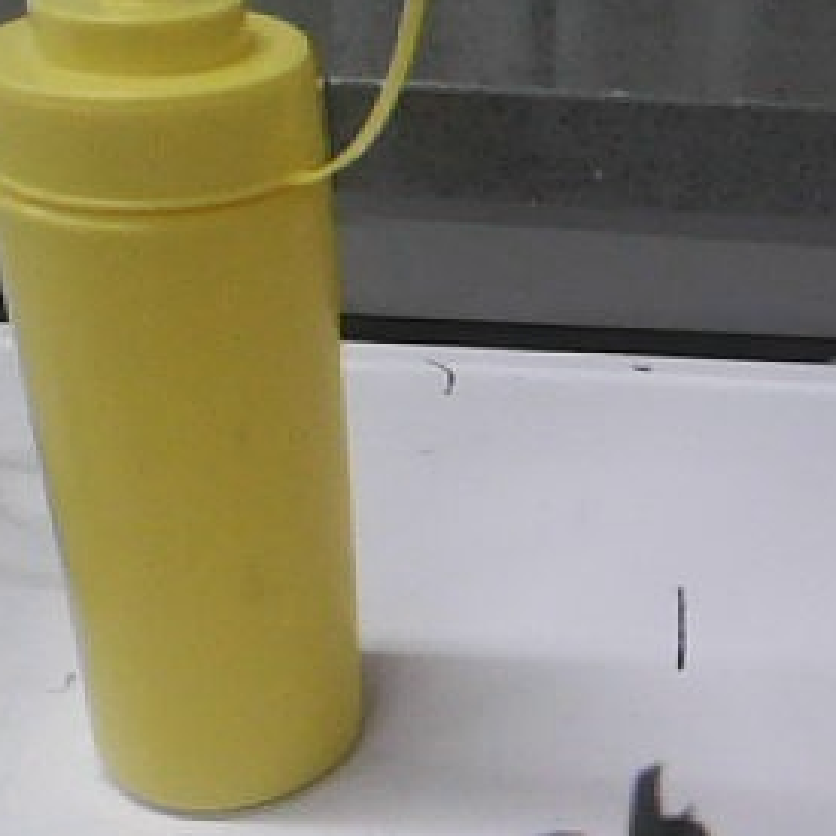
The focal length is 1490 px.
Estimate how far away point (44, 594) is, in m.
0.41
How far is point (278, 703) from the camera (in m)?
0.33
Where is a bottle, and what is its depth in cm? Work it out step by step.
Position in the image: (150, 114)
Endpoints: (20, 345), (339, 303)
Size in pixels = sqrt((339 - 20)^2 + (345 - 303)^2) = 322 px
Real size ≈ 6.0 cm
Distance from the camera = focal length * real size / size in pixels = 1490 * 6.0 / 322 = 27.8 cm
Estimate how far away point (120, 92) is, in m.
0.25
